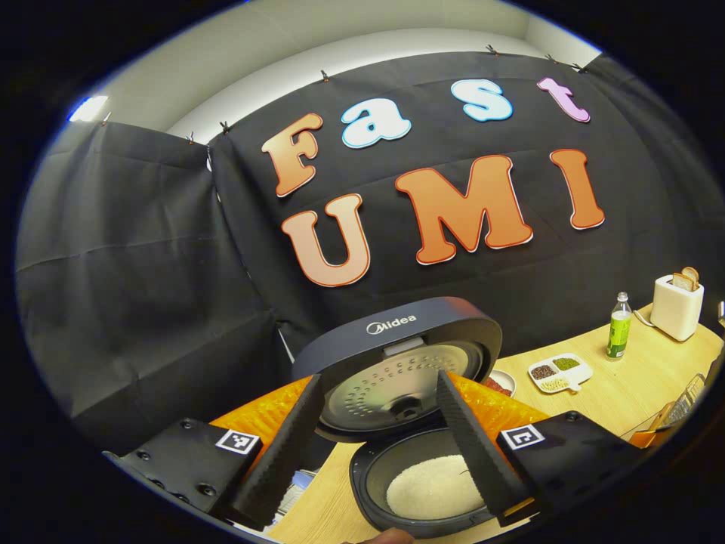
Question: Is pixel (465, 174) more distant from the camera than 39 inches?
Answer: nope

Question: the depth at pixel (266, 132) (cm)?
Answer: 85.1 centimetres

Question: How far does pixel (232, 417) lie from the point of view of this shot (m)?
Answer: 0.081 metres

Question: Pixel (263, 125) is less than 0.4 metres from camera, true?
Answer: nope

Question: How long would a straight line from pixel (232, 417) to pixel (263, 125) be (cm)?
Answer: 121.2 centimetres

